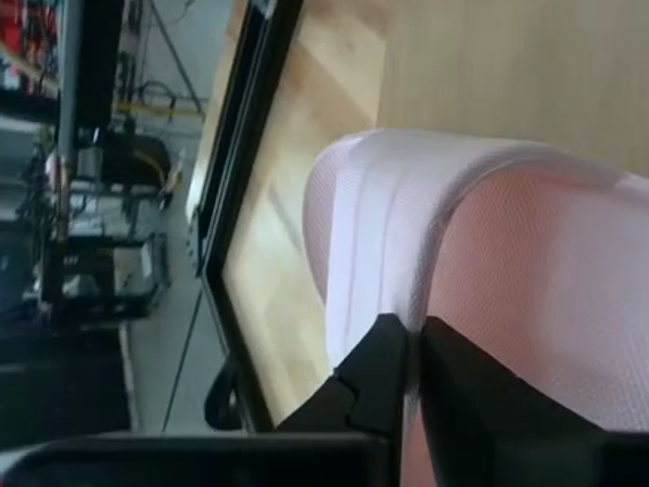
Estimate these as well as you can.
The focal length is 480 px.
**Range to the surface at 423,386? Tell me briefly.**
It's 9 cm away.

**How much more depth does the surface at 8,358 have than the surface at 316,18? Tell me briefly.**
About 401 cm.

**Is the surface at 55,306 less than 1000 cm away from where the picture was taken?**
Yep

